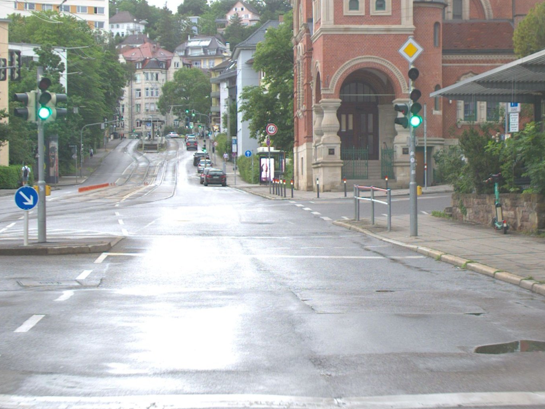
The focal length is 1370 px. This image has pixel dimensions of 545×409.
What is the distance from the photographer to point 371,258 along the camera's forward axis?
75.1 ft

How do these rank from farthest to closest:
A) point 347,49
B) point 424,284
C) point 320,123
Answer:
1. point 320,123
2. point 347,49
3. point 424,284

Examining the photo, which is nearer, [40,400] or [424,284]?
[40,400]

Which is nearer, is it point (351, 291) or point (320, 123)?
point (351, 291)

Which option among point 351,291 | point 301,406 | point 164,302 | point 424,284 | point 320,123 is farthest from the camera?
point 320,123

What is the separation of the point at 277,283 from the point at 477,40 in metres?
57.1

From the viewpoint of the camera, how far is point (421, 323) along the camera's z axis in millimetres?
13152

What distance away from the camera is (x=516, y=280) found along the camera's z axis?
18.3 metres

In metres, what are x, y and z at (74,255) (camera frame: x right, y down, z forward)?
(-3.38, 0.87, 23.16)

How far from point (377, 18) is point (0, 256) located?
46.4 meters

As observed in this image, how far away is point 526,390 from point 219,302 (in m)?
6.25

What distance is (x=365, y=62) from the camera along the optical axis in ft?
220

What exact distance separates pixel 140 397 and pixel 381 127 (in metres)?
63.1

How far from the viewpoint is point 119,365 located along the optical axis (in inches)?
409

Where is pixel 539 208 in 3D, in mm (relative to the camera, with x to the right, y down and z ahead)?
(5485, 75, 28289)

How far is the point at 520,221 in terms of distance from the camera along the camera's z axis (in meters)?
28.0

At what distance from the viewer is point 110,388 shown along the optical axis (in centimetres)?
916

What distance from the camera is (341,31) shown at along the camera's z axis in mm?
66836

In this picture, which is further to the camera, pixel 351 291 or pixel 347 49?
pixel 347 49

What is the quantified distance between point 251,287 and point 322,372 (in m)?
6.67

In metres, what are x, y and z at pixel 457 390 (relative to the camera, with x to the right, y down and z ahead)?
(1.23, 1.23, 9.16)

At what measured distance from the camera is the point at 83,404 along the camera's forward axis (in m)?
8.63

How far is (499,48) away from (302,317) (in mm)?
60024
